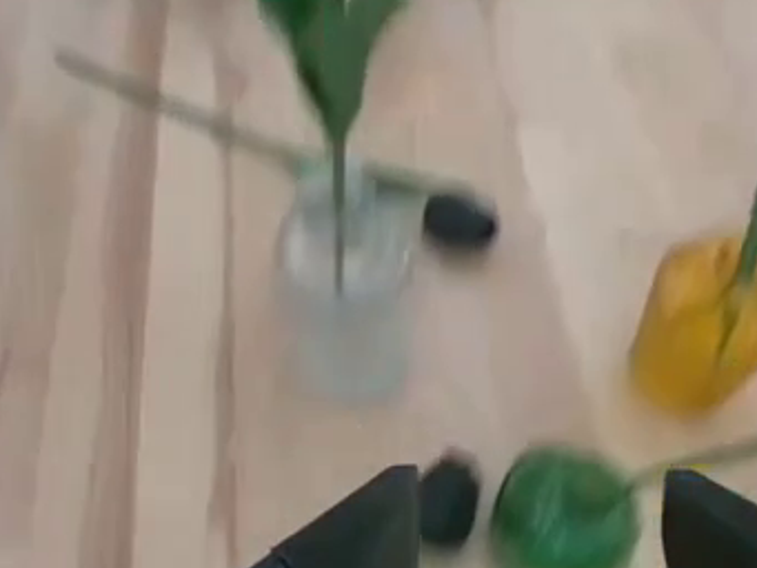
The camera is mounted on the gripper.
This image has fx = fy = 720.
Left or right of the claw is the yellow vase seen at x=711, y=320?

Right

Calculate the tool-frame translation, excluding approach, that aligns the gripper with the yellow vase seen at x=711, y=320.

Right by 9.5 cm, down by 3.8 cm

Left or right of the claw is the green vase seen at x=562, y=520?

Right

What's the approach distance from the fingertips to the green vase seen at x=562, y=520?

15.7 cm

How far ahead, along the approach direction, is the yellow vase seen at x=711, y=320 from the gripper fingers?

21.9 cm

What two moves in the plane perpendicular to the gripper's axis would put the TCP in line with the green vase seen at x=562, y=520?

Right by 2.3 cm, down by 10.5 cm

